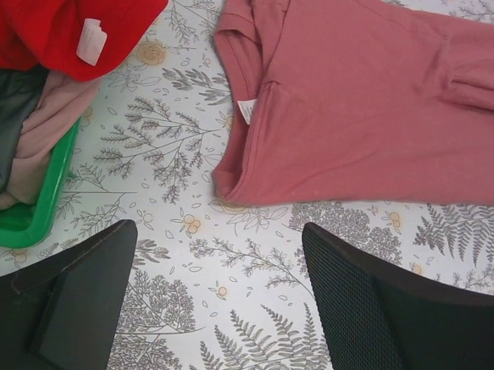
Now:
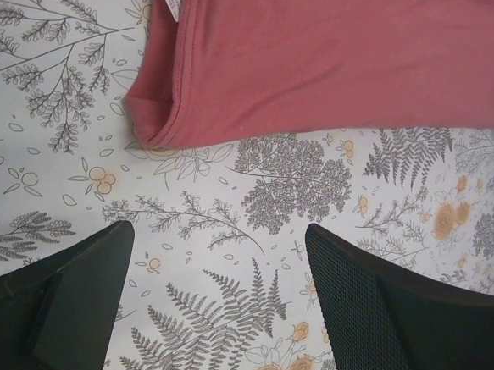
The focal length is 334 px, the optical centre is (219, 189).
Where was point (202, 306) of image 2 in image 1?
[258, 337]
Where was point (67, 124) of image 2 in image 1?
[174, 186]
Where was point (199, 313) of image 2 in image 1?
[256, 343]
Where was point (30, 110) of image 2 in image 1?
[154, 176]
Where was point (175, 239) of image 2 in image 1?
[239, 274]
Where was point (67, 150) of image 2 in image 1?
[172, 201]
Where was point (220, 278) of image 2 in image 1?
[275, 315]
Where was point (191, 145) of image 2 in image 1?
[254, 202]
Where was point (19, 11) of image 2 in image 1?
[156, 122]
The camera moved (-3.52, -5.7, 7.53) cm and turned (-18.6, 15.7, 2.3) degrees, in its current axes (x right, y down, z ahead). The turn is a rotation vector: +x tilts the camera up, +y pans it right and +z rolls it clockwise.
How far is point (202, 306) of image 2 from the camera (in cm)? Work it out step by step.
In image 1: (258, 337)
Lens distortion: small
Corrected for the turn = (258, 337) rotated by (18.6, -15.7, -2.3) degrees = (169, 220)
Parallax in y = 220 - 306 = -86 px
Pixels from centre = 220 - 189 = 31 px
Depth = (focal length * move down - pixels from centre * move ahead) / parallax = (334 * (-5.7) - 31 * 7.53) / (-86) = (-1903.8 - 233.43) / (-86) = -2137.23 / (-86) = 24.9 cm
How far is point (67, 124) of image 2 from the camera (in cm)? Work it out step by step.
In image 1: (174, 186)
Lens distortion: small
Corrected for the turn = (174, 186) rotated by (18.6, -15.7, -2.3) degrees = (65, 72)
Parallax in y = 72 - 124 = -52 px
Pixels from centre = 72 - 189 = -117 px
Depth = (focal length * move down - pixels from centre * move ahead) / parallax = (334 * (-5.7) - (-117) * 7.53) / (-52) = (-1903.8 - (-881.01)) / (-52) = -1022.79 / (-52) = 19.7 cm
